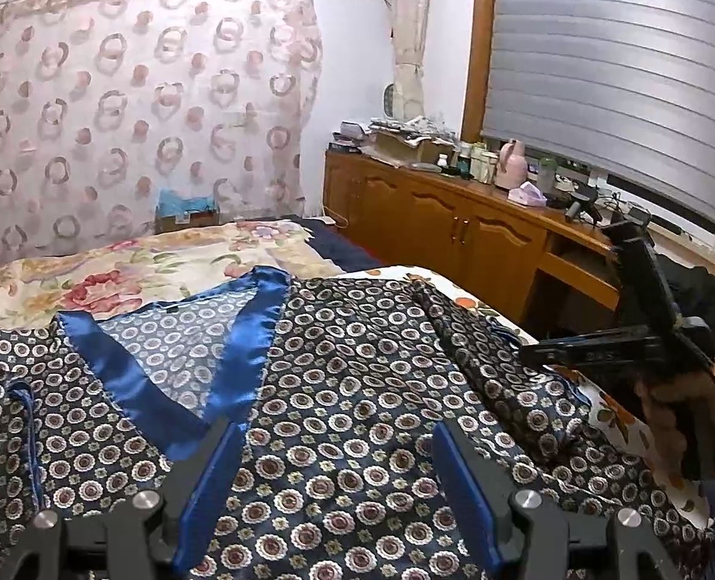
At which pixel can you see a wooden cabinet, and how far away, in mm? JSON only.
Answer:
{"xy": [462, 219], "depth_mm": 1466}

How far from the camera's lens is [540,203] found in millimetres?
1295

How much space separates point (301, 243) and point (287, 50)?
51.61 inches

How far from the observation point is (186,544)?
55mm

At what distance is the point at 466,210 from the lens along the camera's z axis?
1.451 m

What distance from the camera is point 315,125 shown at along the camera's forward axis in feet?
6.886

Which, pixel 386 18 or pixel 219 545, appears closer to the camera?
pixel 219 545

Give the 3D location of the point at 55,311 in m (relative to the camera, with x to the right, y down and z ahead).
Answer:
(-0.810, 0.033, 0.752)

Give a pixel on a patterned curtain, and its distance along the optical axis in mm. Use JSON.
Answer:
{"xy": [120, 118], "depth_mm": 1446}

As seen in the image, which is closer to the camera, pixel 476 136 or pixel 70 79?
pixel 70 79

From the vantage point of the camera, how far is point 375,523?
0.545 feet

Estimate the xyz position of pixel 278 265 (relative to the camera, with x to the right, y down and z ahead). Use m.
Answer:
(-0.239, -0.076, 1.118)

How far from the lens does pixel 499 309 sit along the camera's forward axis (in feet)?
4.553

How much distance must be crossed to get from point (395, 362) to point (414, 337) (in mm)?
41

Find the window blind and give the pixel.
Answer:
(612, 69)

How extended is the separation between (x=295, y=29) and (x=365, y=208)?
1.165 metres

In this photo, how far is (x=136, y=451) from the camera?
0.602 ft

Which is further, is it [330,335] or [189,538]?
[330,335]

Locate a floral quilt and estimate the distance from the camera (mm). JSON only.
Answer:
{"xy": [130, 274], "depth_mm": 975}

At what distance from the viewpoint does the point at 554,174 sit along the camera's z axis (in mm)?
1398

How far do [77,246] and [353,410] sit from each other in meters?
2.000
